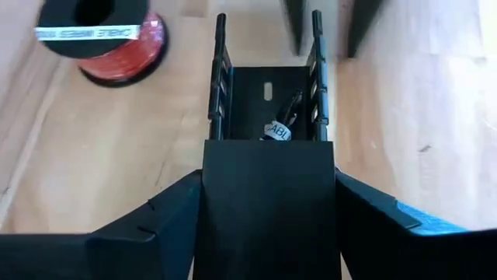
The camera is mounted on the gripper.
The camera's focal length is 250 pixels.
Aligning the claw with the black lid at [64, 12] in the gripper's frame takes 0.116m to the left and 0.074m up.
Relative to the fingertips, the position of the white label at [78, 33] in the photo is higher.
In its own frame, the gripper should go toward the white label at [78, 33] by 0.105m to the left and 0.062m up.
